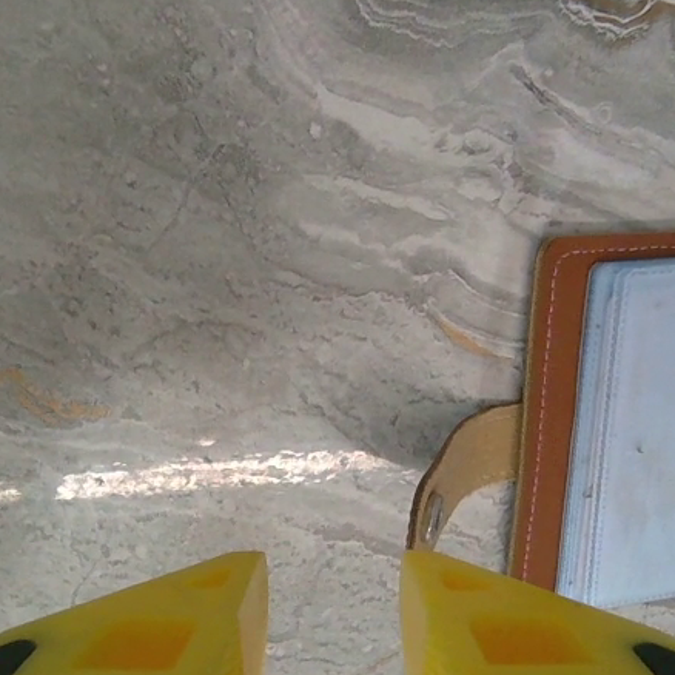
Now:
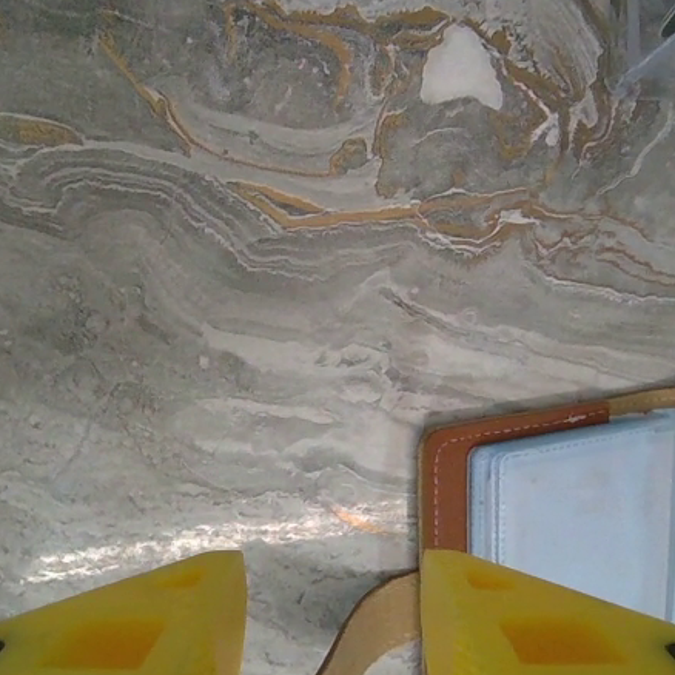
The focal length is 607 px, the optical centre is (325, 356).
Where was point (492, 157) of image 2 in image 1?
out of view
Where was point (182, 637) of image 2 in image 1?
on the gripper
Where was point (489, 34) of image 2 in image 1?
out of view
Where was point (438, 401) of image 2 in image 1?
[560, 209]
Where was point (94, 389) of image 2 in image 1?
[196, 148]
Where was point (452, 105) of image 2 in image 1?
out of view
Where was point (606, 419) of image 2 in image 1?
out of view
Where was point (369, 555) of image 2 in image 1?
[470, 379]
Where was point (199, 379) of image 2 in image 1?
[309, 151]
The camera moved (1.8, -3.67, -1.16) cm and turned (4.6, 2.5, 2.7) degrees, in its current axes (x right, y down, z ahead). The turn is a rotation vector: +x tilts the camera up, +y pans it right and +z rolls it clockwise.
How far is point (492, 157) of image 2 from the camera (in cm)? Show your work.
Match in image 1: out of view, so can't triangulate
Depth by eye ~ 14.7 cm
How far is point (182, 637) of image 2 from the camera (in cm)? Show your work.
Match in image 1: it moves with the camera, so can't triangulate
Depth by eye ~ 6.4 cm
